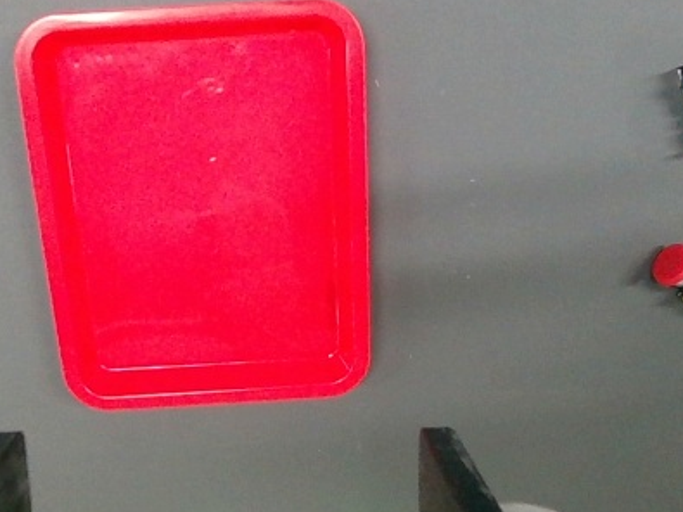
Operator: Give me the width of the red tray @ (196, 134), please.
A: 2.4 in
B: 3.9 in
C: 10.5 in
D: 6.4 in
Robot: C: 10.5 in
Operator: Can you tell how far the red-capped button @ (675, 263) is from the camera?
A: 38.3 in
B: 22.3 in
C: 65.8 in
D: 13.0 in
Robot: B: 22.3 in
